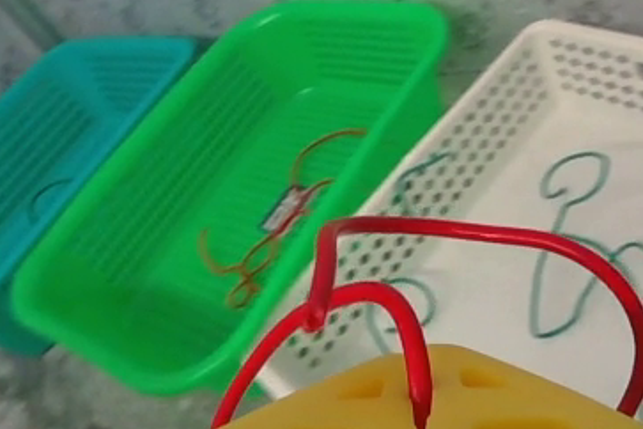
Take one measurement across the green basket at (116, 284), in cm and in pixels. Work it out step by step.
True size ≈ 36.8 cm
Edges: (94, 361), (378, 2)
Apparent size = √((378 - 94)² + (361 - 2)²) = 458 px
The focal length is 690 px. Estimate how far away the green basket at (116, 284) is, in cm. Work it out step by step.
Depth = focal length · true size / apparent size = 690 · 36.8 / 458 = 55.4 cm
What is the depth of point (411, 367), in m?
0.081
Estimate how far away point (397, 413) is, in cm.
7.3
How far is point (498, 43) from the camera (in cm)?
66.1
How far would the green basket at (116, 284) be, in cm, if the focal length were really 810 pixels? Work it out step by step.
Depth = focal length · true size / apparent size = 810 · 36.8 / 458 = 65.1 cm
